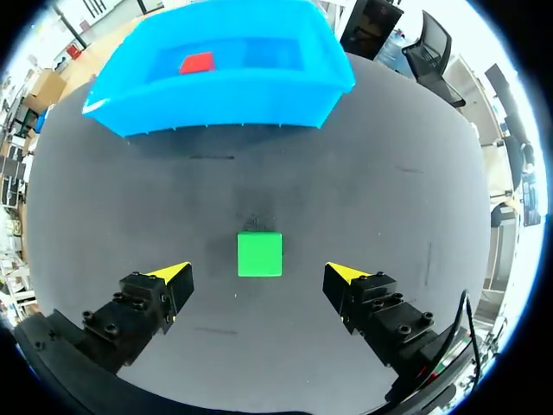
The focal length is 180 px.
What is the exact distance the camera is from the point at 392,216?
0.496 ft

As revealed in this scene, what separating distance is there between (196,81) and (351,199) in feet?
0.500

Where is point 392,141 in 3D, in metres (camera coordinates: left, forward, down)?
(-0.143, 0.162, -0.068)

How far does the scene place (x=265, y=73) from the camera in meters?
0.089

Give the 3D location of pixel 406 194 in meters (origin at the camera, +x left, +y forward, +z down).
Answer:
(-0.152, 0.155, -0.008)

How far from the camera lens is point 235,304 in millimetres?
136

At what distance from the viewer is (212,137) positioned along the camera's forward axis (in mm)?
153

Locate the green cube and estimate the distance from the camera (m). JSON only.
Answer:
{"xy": [260, 255], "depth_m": 0.116}

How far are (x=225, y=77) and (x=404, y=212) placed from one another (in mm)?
202

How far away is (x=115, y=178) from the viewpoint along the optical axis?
144 millimetres

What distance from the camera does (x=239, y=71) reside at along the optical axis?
87 millimetres

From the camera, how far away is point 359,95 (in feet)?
0.549

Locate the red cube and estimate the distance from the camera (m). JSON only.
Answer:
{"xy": [197, 62], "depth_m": 0.130}

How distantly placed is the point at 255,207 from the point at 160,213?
0.086m

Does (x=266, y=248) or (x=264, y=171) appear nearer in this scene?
(x=266, y=248)

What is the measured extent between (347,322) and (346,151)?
0.143 meters

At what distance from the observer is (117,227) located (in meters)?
0.138

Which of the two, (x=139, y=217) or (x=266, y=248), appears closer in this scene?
(x=266, y=248)

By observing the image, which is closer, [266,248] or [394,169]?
[266,248]
